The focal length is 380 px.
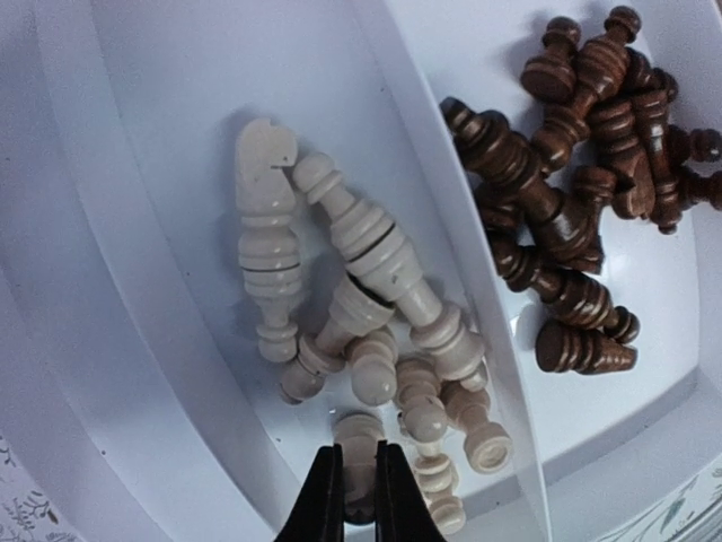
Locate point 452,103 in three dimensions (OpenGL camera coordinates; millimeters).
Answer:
(20, 35, -76)

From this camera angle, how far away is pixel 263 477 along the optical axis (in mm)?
106

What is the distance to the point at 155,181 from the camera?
0.336 ft

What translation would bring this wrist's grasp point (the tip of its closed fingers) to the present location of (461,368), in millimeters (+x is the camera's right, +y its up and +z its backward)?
(29, 23, -8)

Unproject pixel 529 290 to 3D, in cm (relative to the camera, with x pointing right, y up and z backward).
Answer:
(5.4, -0.8, -11.3)

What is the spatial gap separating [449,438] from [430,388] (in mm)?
31

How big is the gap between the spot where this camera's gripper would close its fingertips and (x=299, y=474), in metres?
0.05

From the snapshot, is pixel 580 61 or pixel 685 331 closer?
pixel 580 61

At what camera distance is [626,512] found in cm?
10.0

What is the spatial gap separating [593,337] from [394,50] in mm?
101

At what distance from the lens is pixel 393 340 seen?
108 mm

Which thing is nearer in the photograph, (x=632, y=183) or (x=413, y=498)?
(x=413, y=498)

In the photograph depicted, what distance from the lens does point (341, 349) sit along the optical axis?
0.345ft

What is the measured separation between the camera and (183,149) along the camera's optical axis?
0.331 feet

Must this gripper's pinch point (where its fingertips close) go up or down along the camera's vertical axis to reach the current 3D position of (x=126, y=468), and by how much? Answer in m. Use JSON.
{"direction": "down", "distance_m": 0.032}

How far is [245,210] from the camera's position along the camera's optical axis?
0.09 m

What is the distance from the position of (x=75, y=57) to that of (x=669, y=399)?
0.846 feet

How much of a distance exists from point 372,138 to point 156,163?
0.06 meters

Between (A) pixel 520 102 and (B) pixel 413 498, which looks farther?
(A) pixel 520 102

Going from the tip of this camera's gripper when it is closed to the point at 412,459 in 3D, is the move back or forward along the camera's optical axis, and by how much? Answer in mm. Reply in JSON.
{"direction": "forward", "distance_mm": 27}

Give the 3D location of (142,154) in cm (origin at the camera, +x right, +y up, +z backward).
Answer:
(-6.5, 3.3, -10.0)

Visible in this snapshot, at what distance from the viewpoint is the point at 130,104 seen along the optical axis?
97mm

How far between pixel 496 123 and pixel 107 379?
0.15 meters

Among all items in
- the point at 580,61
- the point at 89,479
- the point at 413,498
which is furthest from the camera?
the point at 89,479

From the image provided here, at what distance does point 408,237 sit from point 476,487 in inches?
4.13

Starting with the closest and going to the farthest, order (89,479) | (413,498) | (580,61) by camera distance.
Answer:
1. (413,498)
2. (580,61)
3. (89,479)

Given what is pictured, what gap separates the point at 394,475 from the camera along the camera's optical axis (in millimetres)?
75
